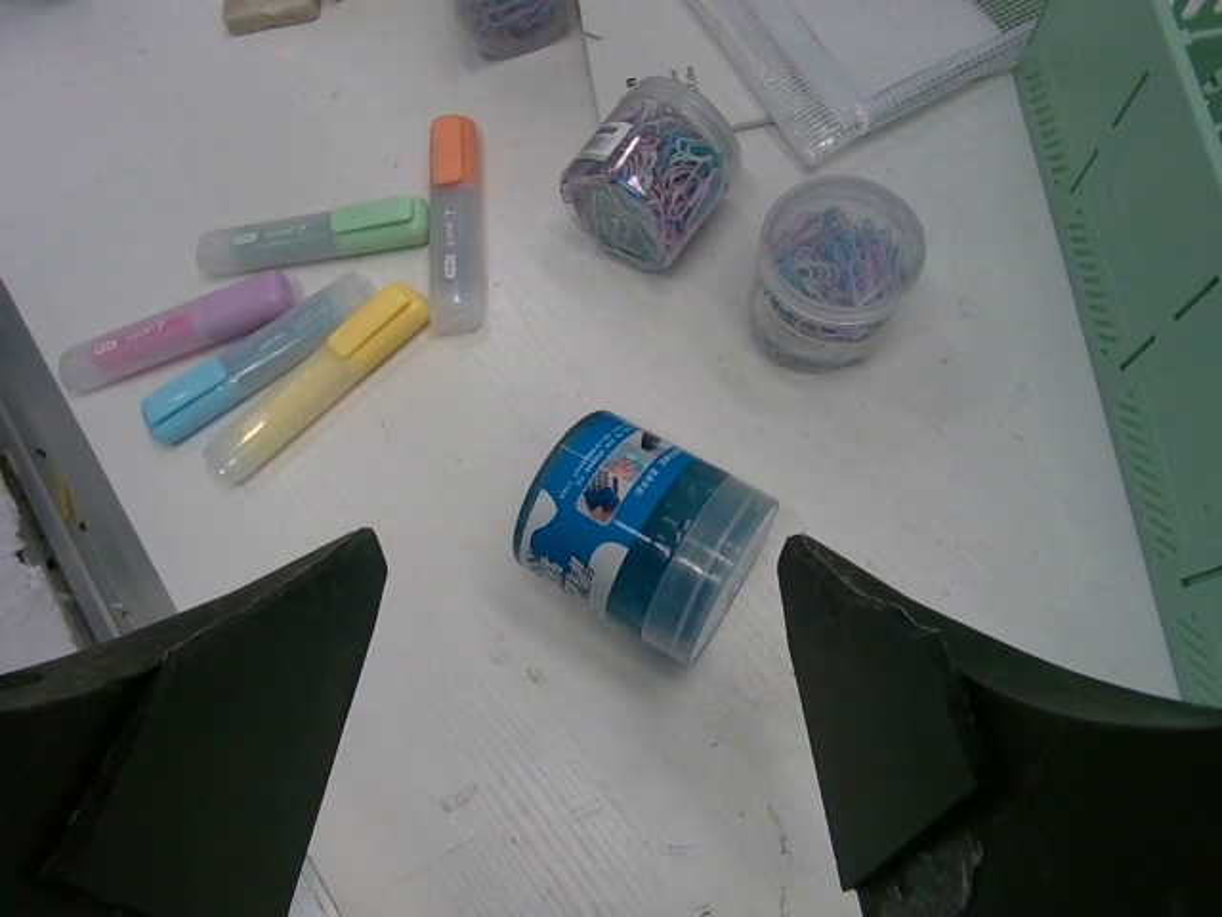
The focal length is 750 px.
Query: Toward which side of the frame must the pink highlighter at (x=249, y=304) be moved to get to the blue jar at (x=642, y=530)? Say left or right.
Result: Right
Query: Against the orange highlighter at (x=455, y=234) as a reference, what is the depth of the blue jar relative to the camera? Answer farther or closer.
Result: Closer
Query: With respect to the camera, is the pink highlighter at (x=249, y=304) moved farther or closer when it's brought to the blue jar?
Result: Closer
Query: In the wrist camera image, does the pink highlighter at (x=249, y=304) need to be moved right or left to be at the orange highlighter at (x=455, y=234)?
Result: Right
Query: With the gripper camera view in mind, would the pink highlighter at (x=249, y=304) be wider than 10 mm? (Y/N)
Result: Y
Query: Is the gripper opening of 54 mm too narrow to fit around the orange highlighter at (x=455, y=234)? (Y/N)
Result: N
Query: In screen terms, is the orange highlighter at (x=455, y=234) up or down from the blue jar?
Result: Up
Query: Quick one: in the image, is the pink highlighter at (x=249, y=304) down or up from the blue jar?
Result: Up
